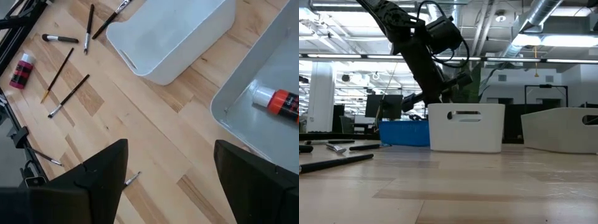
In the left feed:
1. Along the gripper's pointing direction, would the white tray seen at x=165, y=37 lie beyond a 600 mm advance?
no
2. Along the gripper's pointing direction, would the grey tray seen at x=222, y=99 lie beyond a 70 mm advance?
yes
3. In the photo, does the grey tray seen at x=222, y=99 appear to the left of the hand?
no
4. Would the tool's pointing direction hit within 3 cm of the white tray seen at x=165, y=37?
no
